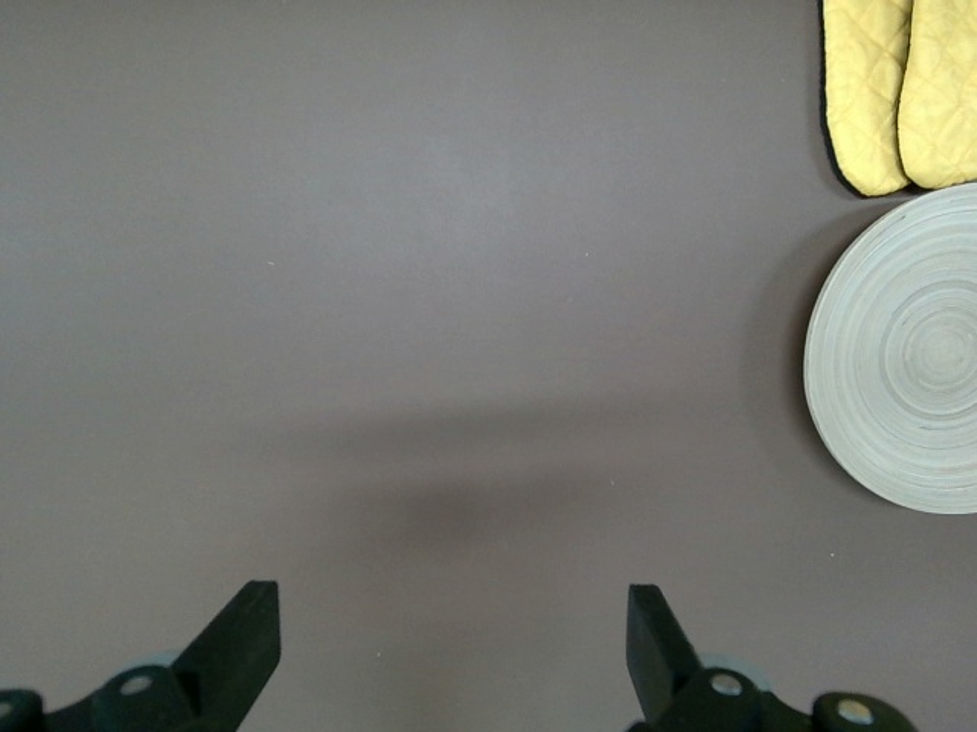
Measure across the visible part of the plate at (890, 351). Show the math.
Actual size ~ 26.2 cm
Edges: (890, 212), (890, 499)
Apparent size = 499 - 212 = 287 px
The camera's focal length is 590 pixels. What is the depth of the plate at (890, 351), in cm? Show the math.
Depth = focal length * actual size / apparent size = 590 * 26.2 / 287 = 53.9 cm
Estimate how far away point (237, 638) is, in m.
0.126
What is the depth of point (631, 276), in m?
0.534
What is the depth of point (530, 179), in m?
0.519
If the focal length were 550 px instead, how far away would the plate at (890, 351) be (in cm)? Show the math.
Depth = focal length * actual size / apparent size = 550 * 26.2 / 287 = 50.2 cm
